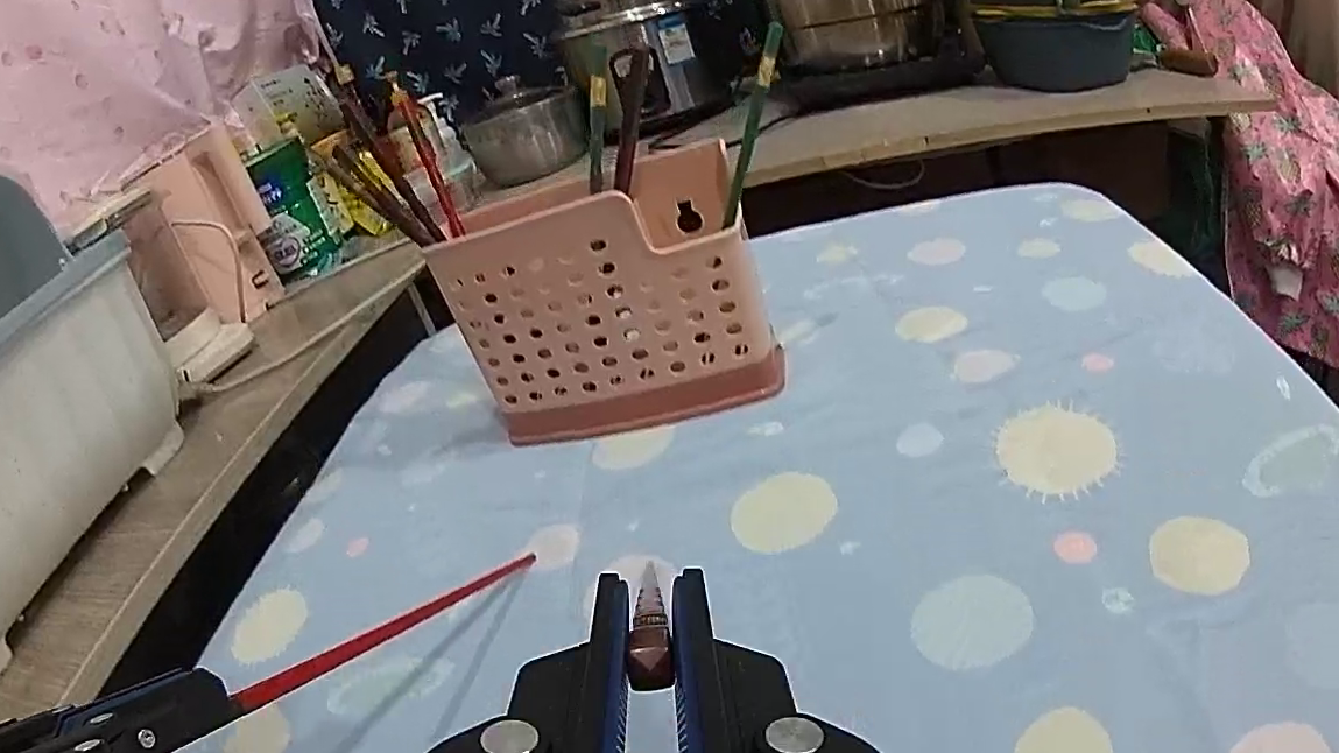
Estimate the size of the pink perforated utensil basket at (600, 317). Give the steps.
True span ≈ 16.1 cm
Opposite edges: (568, 178), (639, 427)
Span in pixels = √((639 − 568)² + (427 − 178)²) = 259 px
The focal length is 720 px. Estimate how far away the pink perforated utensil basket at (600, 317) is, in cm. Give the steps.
Distance = focal length × true span / span in pixels = 720 × 16.1 / 259 = 44.8 cm
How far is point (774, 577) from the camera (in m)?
0.310
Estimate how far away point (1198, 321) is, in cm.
34.2
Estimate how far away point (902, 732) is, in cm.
22.8
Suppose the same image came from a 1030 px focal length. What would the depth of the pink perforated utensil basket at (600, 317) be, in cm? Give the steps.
Distance = focal length × true span / span in pixels = 1030 × 16.1 / 259 = 64.0 cm
